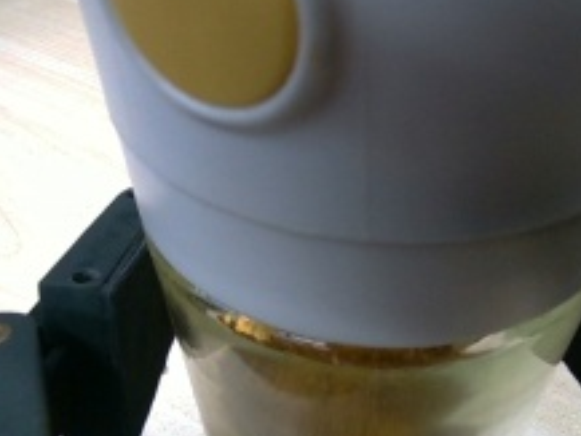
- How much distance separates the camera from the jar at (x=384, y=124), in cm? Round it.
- 4 centimetres.
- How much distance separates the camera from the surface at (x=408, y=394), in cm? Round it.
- 7 centimetres.
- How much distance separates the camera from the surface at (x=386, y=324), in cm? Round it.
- 6 centimetres.
